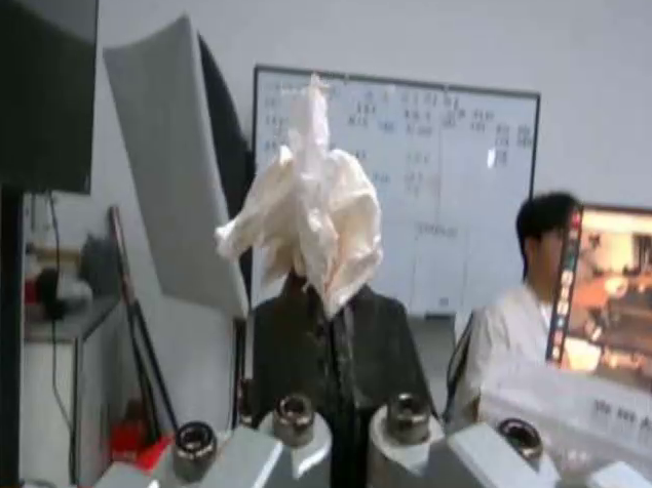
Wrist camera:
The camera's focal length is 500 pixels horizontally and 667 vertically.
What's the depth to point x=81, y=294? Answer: About 1.97 metres.
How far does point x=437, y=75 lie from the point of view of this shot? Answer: About 2.87 metres.
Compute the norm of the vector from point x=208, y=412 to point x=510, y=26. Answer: About 2.33 metres.
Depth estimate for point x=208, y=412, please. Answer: About 2.75 metres.
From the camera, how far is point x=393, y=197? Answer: About 2.81 metres.
